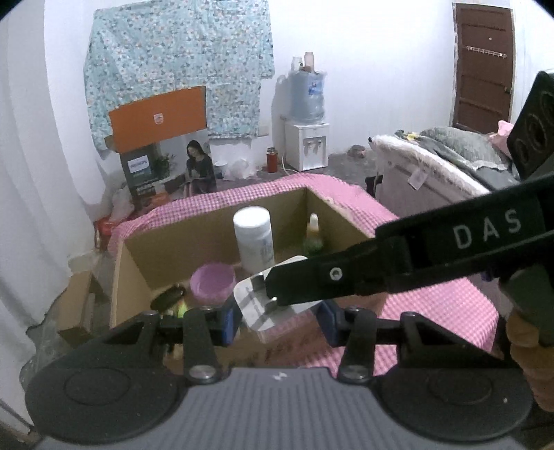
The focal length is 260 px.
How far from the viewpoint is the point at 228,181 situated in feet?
5.795

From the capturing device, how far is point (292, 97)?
5.360ft

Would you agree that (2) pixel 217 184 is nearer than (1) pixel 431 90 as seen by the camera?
Yes

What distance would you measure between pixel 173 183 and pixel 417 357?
1.248 metres

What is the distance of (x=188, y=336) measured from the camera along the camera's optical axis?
0.264 ft

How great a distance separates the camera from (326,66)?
1.646 metres

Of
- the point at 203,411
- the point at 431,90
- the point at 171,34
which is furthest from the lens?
the point at 431,90

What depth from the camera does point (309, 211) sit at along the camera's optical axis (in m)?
0.423

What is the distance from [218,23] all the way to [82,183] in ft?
4.498

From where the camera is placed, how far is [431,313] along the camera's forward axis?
320mm

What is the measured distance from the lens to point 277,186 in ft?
2.034

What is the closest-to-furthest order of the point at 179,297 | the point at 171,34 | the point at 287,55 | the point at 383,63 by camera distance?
the point at 179,297, the point at 171,34, the point at 287,55, the point at 383,63

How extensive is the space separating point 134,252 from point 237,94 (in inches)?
63.47

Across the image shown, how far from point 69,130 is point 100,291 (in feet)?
3.449

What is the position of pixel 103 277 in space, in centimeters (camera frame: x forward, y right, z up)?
(106.4, -87.5, -19.9)

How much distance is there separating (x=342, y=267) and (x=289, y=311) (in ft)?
0.150

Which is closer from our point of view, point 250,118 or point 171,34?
point 171,34

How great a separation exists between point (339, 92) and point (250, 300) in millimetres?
2109

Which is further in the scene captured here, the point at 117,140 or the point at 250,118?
the point at 250,118

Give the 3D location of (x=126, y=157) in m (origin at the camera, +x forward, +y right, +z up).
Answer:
(0.973, -0.683, 0.356)

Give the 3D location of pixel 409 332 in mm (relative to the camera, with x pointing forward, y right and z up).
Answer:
(79, 46, -34)

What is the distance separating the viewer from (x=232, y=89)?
156.2 centimetres

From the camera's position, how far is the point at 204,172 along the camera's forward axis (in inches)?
46.95
